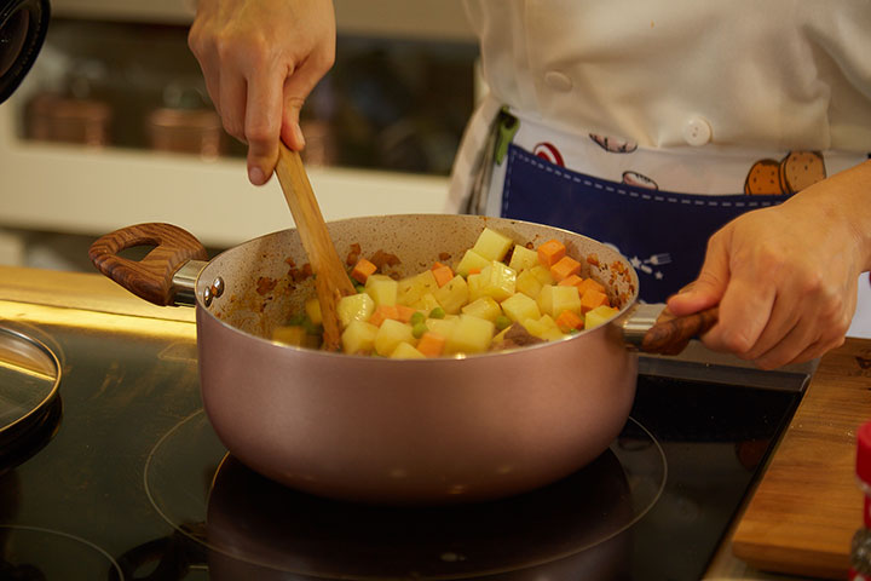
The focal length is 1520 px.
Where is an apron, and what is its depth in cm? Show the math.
Location: (633, 193)
Edges: (473, 182), (861, 160)
Apparent span = √((861 − 473)² + (182 − 160)²) = 389 px
Real span ≈ 28.8 cm
Depth = focal length × real span / apparent span = 1520 × 28.8 / 389 = 112.5 cm
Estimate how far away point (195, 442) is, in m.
0.88
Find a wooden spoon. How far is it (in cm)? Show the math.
Location: (315, 242)
Edges: (286, 145), (339, 349)
Apparent span = √((339 − 286)² + (349 − 145)²) = 211 px
Real span ≈ 12.7 cm
Depth = focal length × real span / apparent span = 1520 × 12.7 / 211 = 91.5 cm
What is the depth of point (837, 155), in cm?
108.3
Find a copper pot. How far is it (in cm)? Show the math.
Location: (376, 393)
Edges: (91, 258), (628, 413)
Apparent span = √((628 − 91)² + (413 − 258)²) = 559 px
Real span ≈ 29.0 cm
Depth = focal length × real span / apparent span = 1520 × 29.0 / 559 = 78.9 cm
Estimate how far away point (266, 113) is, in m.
0.92
